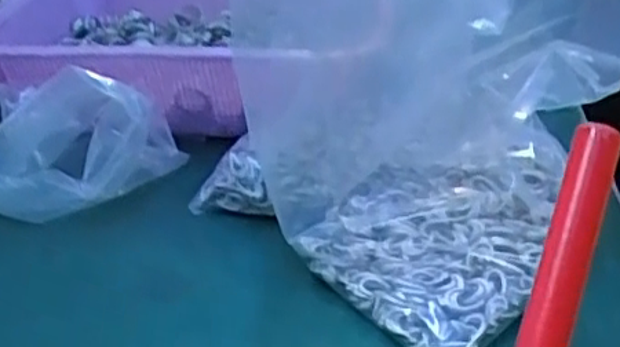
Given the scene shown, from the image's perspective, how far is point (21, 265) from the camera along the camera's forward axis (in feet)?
1.494

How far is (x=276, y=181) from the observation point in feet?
1.529

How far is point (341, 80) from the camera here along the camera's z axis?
474 millimetres

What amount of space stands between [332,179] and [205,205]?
0.086m

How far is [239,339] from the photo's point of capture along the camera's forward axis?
402mm

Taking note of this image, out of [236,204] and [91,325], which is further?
[236,204]

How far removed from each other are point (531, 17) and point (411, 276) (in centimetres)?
13.7

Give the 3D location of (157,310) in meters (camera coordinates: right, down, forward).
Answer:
(-0.083, 0.074, 0.422)

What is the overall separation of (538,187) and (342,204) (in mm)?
110

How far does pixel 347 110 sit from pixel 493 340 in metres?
0.168

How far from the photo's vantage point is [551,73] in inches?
14.30

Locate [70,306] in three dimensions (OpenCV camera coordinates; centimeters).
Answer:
(-13.1, 7.3, 42.4)

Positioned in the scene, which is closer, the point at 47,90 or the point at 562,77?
the point at 562,77

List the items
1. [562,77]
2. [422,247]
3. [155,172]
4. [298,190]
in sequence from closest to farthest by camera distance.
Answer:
[562,77] < [422,247] < [298,190] < [155,172]

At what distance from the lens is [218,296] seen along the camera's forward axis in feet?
1.427

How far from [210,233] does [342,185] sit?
0.089m

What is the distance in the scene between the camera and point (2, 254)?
1.533 feet

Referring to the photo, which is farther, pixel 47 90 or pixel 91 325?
pixel 47 90

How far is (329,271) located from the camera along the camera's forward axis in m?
0.416

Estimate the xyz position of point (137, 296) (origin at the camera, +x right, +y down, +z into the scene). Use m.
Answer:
(-0.096, 0.068, 0.429)

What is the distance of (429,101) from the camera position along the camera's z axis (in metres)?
0.427

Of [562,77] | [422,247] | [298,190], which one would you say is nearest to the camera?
[562,77]

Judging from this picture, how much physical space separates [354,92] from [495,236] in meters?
0.126
